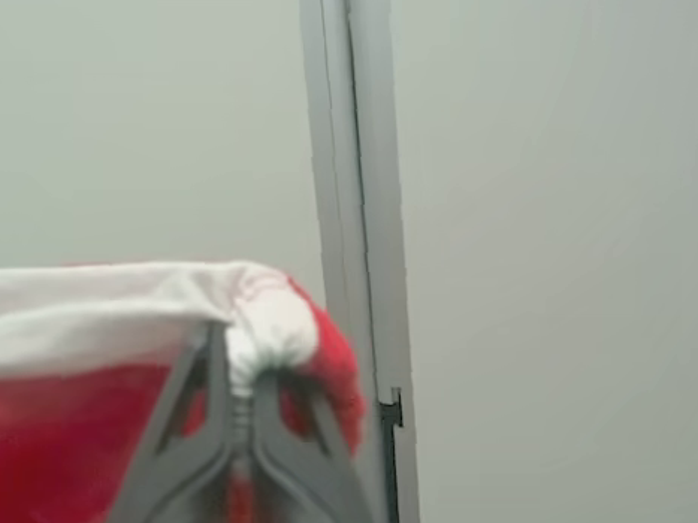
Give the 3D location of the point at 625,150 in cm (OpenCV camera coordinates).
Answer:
(19.4, -7.9, 56.1)

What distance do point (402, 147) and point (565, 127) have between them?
0.398 ft

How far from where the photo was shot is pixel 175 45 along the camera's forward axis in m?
0.642

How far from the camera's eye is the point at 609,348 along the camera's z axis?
0.581 m

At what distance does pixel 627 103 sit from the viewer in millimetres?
557

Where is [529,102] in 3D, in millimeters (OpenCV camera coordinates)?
(130, -118, 576)

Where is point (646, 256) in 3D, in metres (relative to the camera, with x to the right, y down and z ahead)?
(0.211, -0.003, 0.565)

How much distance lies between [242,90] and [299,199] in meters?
0.105

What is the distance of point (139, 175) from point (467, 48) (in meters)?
0.305

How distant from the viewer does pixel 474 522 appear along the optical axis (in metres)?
0.629

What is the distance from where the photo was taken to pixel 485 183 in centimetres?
59.3

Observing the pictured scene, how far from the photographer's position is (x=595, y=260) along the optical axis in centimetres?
57.7

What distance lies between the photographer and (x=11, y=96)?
692 millimetres

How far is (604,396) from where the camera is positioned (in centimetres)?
58.6

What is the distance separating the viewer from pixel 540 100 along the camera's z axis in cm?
57.4

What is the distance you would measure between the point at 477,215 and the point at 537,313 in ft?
0.291

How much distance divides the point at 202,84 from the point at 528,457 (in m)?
0.417

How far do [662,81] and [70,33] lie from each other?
1.628 feet
